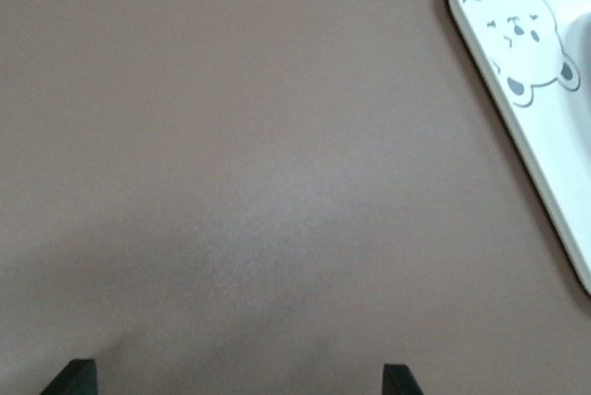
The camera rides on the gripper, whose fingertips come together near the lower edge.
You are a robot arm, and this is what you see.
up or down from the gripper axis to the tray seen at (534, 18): Up
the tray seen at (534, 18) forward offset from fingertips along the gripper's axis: 26cm
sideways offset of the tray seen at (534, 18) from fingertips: Right 23cm
